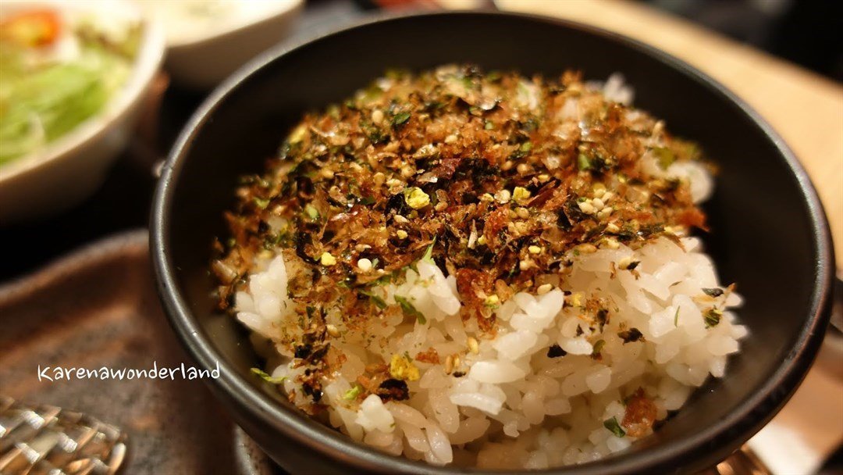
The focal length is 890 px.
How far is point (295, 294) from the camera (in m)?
0.157
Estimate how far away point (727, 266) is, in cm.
18.7
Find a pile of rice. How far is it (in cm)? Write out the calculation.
Location: (525, 351)
Endpoints: (285, 389), (736, 321)
Apparent span = √((736 - 285)² + (389 - 321)²) = 456 px
True span ≈ 8.0 cm
Distance from the camera = focal length × true span / apparent span = 890 × 8.0 / 456 = 15.6 cm
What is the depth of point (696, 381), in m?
0.159
